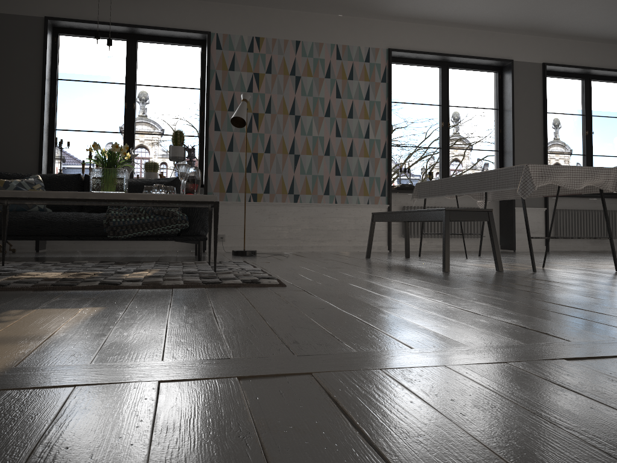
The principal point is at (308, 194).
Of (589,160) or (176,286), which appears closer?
(176,286)

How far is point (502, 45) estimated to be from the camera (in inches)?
288

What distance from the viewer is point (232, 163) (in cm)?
638

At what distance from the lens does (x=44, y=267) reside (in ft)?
11.6

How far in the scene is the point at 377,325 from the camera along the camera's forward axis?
1691 mm

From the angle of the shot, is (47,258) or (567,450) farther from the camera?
(47,258)

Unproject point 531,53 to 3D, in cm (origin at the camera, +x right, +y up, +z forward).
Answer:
(310, 196, 742)

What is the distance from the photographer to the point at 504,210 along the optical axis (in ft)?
24.2

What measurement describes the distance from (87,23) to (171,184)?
2374 mm

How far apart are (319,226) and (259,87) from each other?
1865mm

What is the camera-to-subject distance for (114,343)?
142 centimetres

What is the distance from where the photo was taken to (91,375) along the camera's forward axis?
111cm

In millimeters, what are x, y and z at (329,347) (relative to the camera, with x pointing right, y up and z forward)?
(56, -399, 1394)

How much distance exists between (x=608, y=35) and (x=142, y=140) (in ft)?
107

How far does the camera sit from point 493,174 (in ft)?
14.0

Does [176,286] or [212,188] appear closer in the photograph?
[176,286]

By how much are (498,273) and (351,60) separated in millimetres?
3898

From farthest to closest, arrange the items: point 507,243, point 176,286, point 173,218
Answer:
point 507,243
point 173,218
point 176,286

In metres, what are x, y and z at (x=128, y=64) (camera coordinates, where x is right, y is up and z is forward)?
(-2.15, 1.56, 6.35)

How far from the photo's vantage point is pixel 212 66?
6389 mm

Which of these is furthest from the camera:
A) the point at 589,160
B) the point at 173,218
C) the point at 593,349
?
the point at 589,160

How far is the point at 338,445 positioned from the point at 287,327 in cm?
88

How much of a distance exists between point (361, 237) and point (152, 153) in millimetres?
31619
